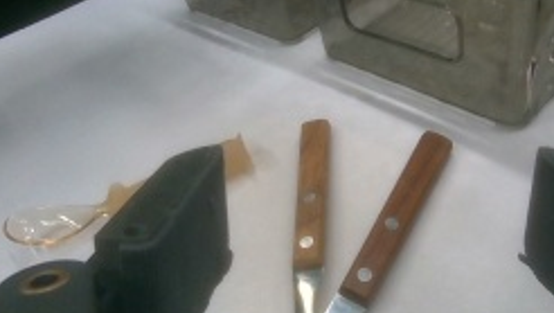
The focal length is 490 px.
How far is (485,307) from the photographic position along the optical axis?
0.179 metres

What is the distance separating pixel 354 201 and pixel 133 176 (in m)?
0.134

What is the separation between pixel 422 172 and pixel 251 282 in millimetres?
92

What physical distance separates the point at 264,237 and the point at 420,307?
0.080 m

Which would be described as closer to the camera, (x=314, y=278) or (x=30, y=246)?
(x=314, y=278)

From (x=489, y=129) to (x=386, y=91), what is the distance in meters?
0.069

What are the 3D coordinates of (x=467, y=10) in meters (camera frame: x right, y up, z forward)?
(0.087, 0.067, 0.215)

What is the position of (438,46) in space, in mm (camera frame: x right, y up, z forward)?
(87, 60, 256)

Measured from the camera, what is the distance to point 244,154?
27.7 centimetres

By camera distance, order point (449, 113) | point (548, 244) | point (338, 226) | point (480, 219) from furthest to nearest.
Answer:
point (449, 113), point (338, 226), point (480, 219), point (548, 244)

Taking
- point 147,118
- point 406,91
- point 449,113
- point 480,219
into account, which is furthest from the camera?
point 147,118

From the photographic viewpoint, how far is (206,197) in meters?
0.086

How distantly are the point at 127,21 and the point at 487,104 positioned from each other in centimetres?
34.9

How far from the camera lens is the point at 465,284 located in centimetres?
18.8

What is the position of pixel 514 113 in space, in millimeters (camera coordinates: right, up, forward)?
(119, 21, 234)

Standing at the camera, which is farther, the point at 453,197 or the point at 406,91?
the point at 406,91

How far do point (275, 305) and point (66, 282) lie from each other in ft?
0.486

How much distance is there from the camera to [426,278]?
0.195 meters

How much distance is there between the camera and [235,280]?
221 mm

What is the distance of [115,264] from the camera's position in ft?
0.225

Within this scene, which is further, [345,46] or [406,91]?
[345,46]

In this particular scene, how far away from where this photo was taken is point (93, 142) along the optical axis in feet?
1.093

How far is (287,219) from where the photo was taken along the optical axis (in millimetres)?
240
